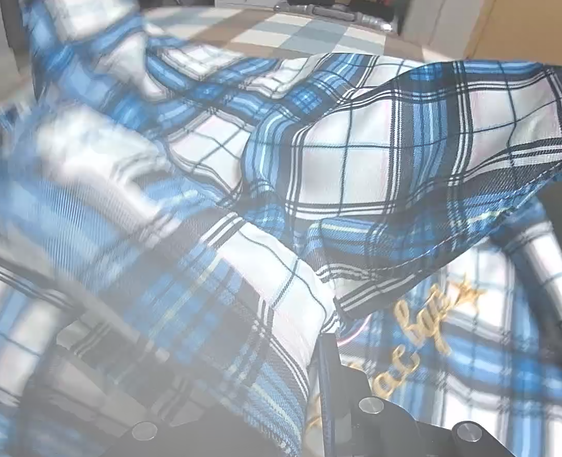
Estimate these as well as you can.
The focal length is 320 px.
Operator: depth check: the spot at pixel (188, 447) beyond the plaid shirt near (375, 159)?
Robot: nope
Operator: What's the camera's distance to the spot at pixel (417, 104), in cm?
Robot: 13.6 centimeters
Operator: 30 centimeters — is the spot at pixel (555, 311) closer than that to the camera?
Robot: yep
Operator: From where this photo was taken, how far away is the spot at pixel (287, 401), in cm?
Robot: 7.4 centimeters
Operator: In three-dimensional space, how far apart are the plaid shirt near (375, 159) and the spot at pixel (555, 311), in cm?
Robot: 14.9 centimeters
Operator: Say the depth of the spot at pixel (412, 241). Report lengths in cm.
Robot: 12.7 centimeters
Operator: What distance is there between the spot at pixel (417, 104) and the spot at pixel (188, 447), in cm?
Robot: 16.1 centimeters
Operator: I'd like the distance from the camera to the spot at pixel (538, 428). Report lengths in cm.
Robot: 10.1 centimeters
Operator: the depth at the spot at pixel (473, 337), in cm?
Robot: 14.1 centimeters
